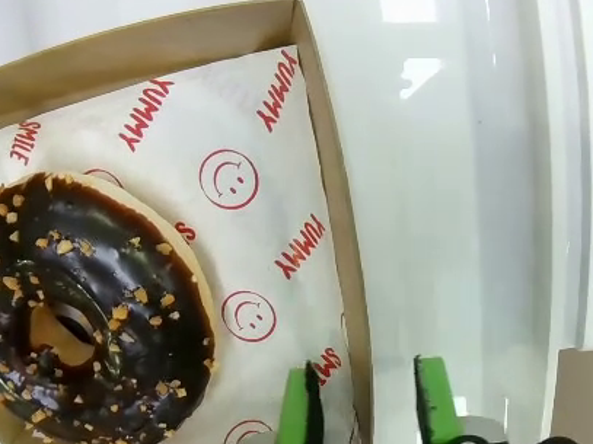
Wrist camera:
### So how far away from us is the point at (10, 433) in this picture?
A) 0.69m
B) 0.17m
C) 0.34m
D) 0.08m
B

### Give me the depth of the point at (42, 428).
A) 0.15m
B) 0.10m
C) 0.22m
A

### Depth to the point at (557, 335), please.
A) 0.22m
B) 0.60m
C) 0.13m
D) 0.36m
C

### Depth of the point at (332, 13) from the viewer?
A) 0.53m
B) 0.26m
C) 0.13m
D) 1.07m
C

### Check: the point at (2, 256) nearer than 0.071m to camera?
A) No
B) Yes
A

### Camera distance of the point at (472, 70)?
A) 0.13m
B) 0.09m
A

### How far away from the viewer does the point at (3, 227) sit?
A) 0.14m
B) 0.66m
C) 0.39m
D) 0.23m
A

